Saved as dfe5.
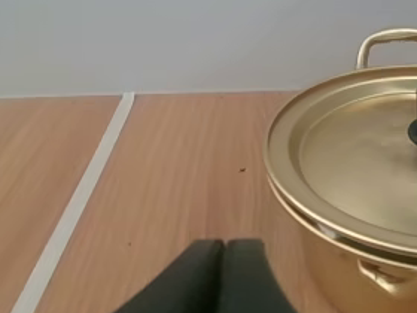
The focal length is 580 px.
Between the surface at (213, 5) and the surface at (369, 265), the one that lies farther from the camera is the surface at (213, 5).
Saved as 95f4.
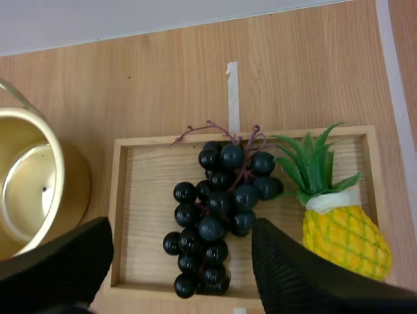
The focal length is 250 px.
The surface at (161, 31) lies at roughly 321 millimeters from the camera.
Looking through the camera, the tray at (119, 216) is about 271 millimeters away.
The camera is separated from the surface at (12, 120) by 268 millimeters.
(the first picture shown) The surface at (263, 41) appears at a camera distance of 470 millimeters.
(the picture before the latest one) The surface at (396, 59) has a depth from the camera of 461 millimeters.
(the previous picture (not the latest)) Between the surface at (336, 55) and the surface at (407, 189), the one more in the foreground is the surface at (407, 189).
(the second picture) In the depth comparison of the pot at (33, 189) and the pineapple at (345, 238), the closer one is the pineapple.
